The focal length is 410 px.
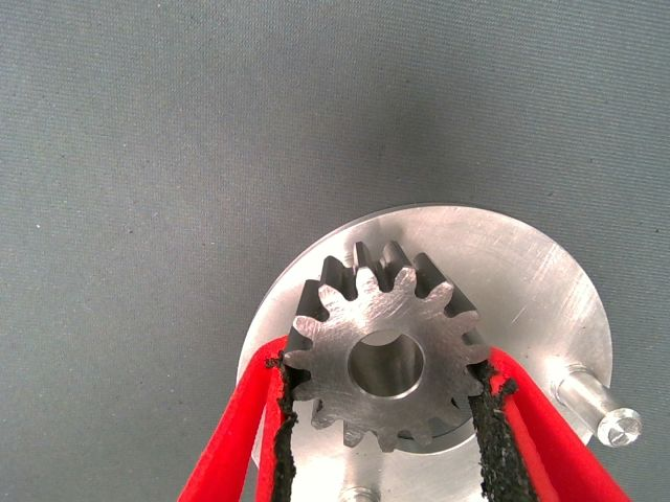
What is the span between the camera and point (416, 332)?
0.080 meters

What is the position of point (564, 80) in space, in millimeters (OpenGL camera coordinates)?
(70, 55, -126)

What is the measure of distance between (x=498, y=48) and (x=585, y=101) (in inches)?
1.32

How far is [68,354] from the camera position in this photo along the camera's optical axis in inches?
5.40

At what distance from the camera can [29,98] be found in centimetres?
11.6

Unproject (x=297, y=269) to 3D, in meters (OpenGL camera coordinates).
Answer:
(-0.014, -0.005, -0.129)

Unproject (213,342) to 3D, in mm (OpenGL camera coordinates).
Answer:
(-44, -30, -140)

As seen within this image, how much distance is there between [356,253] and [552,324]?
85 mm

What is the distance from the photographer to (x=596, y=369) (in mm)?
144

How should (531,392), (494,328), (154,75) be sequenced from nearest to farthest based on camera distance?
(531,392)
(154,75)
(494,328)

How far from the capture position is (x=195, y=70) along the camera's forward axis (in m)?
0.118

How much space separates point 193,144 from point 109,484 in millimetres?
131

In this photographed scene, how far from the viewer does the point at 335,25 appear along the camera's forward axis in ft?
0.385

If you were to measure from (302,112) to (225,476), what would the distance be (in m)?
0.098

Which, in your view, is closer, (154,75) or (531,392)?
(531,392)

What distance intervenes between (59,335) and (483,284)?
14.2 cm

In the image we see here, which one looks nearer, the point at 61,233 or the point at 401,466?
the point at 61,233

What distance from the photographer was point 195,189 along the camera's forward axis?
0.126 metres

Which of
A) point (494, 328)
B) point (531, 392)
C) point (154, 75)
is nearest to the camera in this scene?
point (531, 392)

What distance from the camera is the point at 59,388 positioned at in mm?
140

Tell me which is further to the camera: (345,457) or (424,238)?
(345,457)

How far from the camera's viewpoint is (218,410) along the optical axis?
5.77 inches

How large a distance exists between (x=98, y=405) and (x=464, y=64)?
0.167 meters
